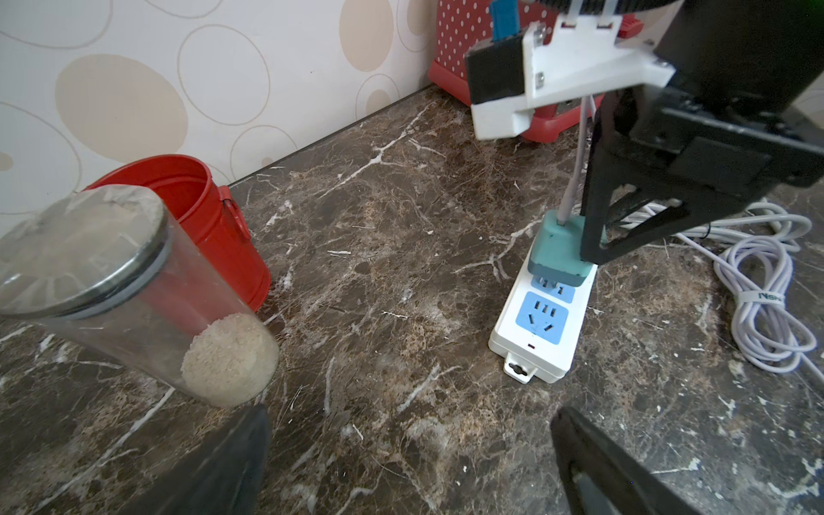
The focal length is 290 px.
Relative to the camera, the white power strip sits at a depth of 8.8 inches.
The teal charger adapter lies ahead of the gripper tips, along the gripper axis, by 4.9 inches.
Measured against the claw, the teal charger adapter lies right.
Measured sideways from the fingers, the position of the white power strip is 3.9 inches to the right.
